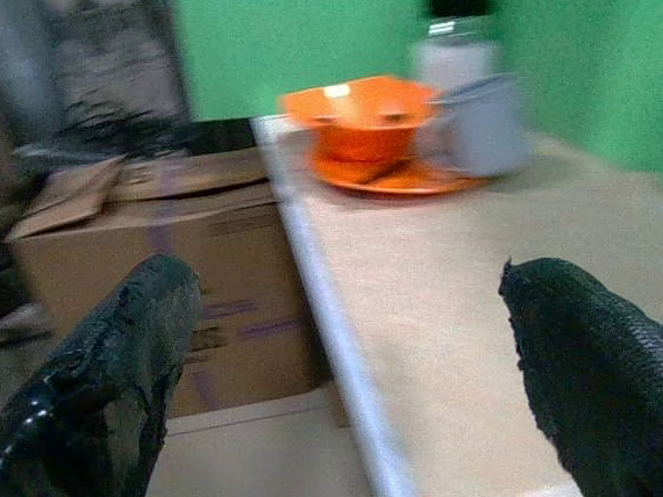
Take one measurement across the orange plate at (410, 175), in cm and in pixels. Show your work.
Actual size ≈ 16.5 cm
Edges: (311, 166), (486, 183)
Apparent size = √((486 - 311)² + (183 - 166)²) = 176 px
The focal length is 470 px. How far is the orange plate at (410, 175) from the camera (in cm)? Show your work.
Depth = focal length · actual size / apparent size = 470 · 16.5 / 176 = 44.1 cm
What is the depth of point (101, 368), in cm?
6.3
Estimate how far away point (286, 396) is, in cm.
99.2
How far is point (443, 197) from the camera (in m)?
0.409
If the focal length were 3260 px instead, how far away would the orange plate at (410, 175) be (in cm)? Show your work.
Depth = focal length · actual size / apparent size = 3260 · 16.5 / 176 = 305.6 cm
